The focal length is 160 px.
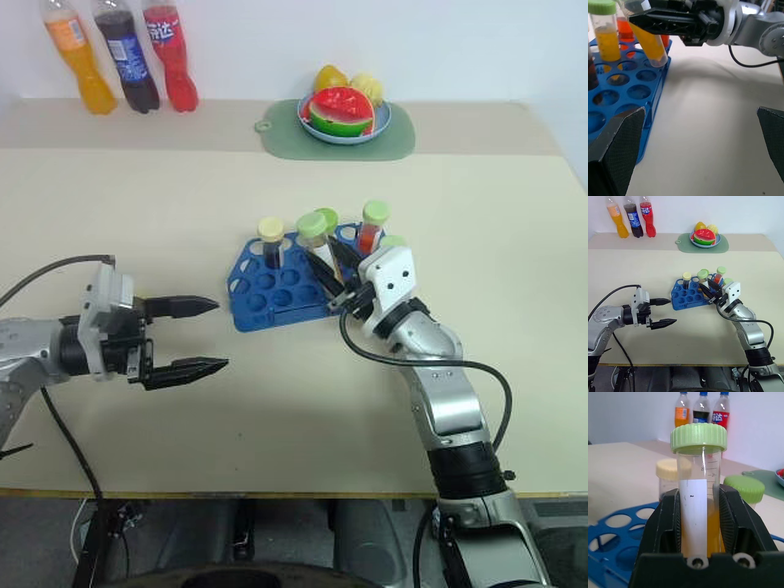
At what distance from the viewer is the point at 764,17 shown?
0.742ft

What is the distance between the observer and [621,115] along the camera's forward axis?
8.0 cm

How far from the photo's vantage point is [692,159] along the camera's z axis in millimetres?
182

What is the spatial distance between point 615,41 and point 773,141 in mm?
226

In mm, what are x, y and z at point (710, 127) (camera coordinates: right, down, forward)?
(33, 40, 221)

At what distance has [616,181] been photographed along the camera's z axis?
0.211 feet

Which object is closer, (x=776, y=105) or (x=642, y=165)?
(x=642, y=165)

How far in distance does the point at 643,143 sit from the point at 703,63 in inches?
8.90

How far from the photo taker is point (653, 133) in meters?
0.204

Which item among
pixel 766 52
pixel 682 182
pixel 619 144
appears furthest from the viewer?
pixel 766 52

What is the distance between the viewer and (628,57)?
0.817 ft

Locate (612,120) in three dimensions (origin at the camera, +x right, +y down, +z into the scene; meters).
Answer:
(-0.034, 0.010, 0.074)

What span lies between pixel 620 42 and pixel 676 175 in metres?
0.238

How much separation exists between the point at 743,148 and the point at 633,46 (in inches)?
9.25

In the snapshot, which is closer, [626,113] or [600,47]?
[626,113]

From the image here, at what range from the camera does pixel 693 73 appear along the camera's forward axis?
31.8cm

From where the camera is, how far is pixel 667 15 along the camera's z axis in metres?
0.175

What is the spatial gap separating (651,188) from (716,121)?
0.398 ft

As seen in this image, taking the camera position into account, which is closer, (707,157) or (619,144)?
(619,144)

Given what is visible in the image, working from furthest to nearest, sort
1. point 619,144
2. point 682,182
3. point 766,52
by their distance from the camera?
point 766,52, point 682,182, point 619,144

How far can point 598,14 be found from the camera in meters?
0.190

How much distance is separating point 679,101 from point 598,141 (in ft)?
0.626

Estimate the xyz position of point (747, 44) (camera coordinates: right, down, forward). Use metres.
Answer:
(0.097, -0.084, 0.252)
